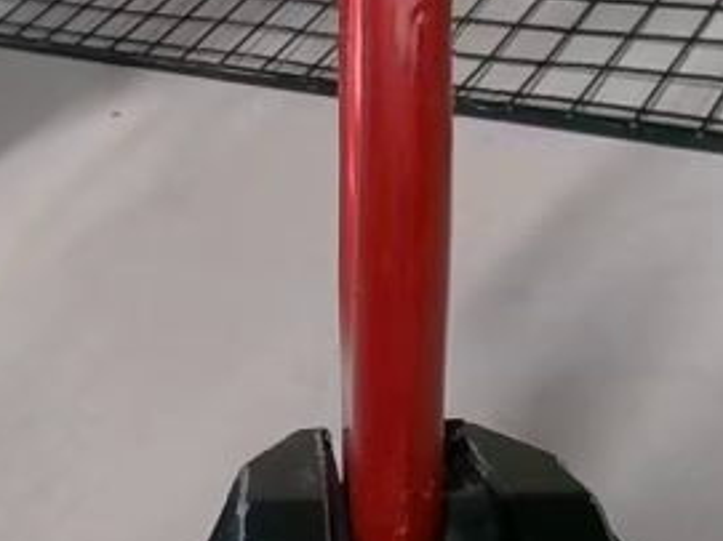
Q: Given the spot at pixel (164, 78) and the spot at pixel (444, 294), return the one farther from the camera. Reply in plain English.
A: Given the spot at pixel (164, 78) and the spot at pixel (444, 294), the farther one from the lens is the spot at pixel (164, 78).
Q: Is the spot at pixel (73, 510) less than 90 millimeters out from the lens?
A: Nope
Q: How far into the scene is the spot at pixel (308, 539), counting from the camera? No need to be exact. Reply in plain English.
A: In this image, the depth of the spot at pixel (308, 539) is roughly 71 millimeters.
Q: Depth reading at the spot at pixel (545, 526)? No need to be exact. Reply in plain English.
A: The distance from the camera to the spot at pixel (545, 526) comes out to 72 millimeters.
